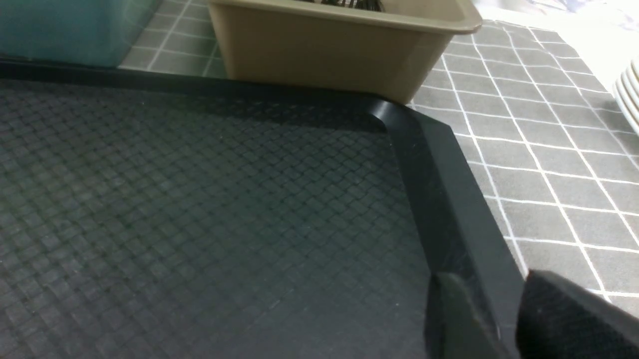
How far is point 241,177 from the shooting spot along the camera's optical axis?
0.300m

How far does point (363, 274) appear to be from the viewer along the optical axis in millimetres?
254

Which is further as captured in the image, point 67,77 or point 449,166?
point 67,77

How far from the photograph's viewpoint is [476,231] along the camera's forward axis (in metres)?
0.265

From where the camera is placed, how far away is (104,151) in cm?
29.7

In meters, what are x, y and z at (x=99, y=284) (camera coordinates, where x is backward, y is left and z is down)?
(-0.230, 0.116, 0.049)

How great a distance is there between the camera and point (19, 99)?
0.328m

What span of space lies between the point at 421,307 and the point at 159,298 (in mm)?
136

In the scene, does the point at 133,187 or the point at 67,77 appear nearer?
the point at 133,187

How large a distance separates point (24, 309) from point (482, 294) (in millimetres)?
221

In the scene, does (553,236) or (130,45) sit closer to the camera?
(553,236)

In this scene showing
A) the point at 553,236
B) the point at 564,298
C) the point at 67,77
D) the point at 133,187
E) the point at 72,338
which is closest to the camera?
the point at 564,298

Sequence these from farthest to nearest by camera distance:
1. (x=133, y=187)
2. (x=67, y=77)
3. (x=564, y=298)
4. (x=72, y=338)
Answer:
1. (x=67, y=77)
2. (x=133, y=187)
3. (x=72, y=338)
4. (x=564, y=298)

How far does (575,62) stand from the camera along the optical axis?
0.532 metres

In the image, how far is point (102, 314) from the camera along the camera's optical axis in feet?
0.715

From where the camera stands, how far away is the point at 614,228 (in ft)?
1.071

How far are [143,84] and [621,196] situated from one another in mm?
386

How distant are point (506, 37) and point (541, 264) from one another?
1.209ft

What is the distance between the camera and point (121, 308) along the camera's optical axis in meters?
0.222

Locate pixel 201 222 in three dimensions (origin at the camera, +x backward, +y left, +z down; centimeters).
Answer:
(-26.8, 7.5, 2.1)

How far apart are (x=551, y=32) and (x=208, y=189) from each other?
518 mm

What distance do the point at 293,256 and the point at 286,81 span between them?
0.181 meters

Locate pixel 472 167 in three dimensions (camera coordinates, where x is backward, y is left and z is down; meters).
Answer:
(-0.359, -0.114, -0.016)
